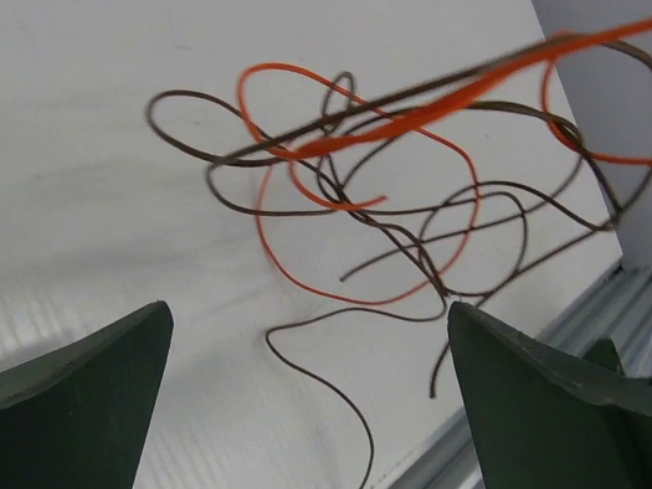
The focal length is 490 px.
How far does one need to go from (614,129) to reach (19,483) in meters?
0.723

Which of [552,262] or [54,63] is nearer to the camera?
[54,63]

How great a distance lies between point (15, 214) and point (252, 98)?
5.75 inches

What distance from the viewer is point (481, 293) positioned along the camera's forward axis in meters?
0.390

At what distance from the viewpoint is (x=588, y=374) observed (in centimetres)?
9.1

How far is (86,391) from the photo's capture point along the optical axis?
0.093m

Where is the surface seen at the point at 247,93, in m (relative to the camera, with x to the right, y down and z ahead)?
(-0.046, -0.088, 0.287)

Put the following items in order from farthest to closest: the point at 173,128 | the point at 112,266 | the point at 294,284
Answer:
the point at 294,284 > the point at 173,128 > the point at 112,266

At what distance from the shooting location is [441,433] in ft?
1.065

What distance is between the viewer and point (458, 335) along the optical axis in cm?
14.1

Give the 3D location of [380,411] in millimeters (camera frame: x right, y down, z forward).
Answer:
(33, 101, 293)

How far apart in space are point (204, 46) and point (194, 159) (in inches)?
2.81

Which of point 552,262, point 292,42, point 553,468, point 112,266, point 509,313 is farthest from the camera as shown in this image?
point 552,262

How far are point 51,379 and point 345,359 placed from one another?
0.214 metres

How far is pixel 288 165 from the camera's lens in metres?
0.293

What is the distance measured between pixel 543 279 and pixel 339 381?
274 mm

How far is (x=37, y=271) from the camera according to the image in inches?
7.58

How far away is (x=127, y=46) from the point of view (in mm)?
244

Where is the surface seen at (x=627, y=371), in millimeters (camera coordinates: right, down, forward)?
(326, 138, 528)

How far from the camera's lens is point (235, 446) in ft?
0.748

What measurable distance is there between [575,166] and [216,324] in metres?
0.494

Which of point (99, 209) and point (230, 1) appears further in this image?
point (230, 1)

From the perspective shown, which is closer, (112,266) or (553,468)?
(553,468)
